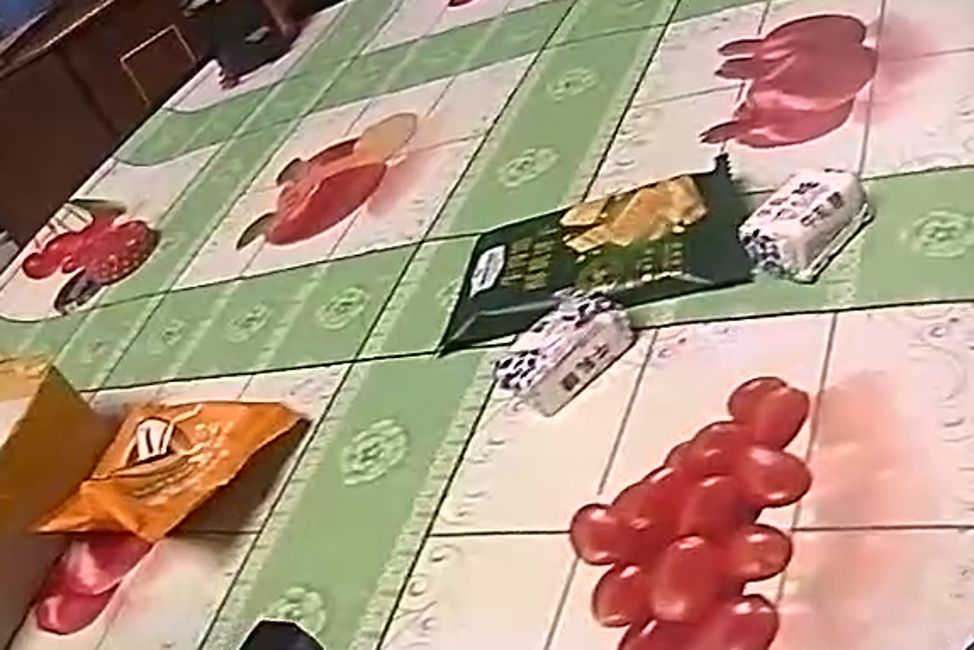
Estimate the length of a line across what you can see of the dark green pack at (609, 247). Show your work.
Real size ≈ 8.7 cm
Edge pixels: (462, 282), (741, 217)
Size in pixels = √((741 − 462)² + (282 − 217)²) = 286 px
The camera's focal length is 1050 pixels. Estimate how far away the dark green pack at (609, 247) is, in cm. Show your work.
Depth = focal length × real size / size in pixels = 1050 × 8.7 / 286 = 31.9 cm
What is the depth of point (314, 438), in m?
0.305
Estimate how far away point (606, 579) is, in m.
0.226
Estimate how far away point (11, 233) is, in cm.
163.8
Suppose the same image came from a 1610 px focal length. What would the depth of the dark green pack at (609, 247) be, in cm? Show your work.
Depth = focal length × real size / size in pixels = 1610 × 8.7 / 286 = 49.0 cm
